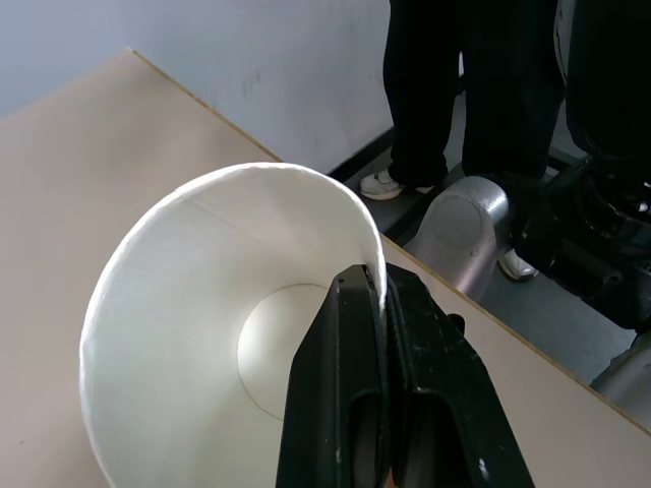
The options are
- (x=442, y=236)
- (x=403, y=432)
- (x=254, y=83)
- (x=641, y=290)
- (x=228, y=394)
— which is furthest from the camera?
(x=254, y=83)

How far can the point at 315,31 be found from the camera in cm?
85.1

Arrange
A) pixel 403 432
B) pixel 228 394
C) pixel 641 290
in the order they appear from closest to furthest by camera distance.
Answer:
pixel 403 432 < pixel 228 394 < pixel 641 290

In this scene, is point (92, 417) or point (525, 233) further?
point (525, 233)

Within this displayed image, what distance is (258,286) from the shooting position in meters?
0.14

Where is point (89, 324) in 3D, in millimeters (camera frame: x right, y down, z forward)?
(-49, 17, 83)

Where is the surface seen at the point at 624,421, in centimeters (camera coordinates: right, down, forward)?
(16.1, 9.5, 21.2)

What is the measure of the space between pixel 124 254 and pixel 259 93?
833 mm

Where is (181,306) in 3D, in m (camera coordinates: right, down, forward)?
(-0.041, 0.017, 0.115)

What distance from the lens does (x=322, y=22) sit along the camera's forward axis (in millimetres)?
852

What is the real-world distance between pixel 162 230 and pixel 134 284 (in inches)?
0.56

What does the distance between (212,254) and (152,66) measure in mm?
417

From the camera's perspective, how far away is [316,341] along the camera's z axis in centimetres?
6.8

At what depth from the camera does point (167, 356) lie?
0.361 feet

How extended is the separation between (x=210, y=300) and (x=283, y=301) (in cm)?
2.8

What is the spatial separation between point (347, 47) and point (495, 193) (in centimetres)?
71.1

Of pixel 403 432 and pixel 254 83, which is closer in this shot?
pixel 403 432

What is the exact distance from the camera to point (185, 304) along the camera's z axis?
0.12m

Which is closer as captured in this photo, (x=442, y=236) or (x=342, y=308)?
(x=342, y=308)

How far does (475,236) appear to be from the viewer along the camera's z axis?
36.6cm

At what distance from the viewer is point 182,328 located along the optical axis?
4.61 inches

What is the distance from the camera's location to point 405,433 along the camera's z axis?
2.47 inches

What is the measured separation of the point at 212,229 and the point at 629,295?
0.35 meters
